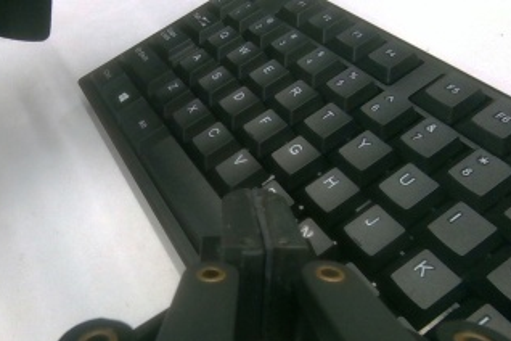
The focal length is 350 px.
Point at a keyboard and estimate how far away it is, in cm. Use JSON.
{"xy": [270, 97], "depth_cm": 14.9}
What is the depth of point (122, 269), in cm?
14.1
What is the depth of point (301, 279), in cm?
6.8
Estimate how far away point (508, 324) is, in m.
0.086
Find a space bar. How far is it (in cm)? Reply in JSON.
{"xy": [190, 197], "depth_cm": 13.1}
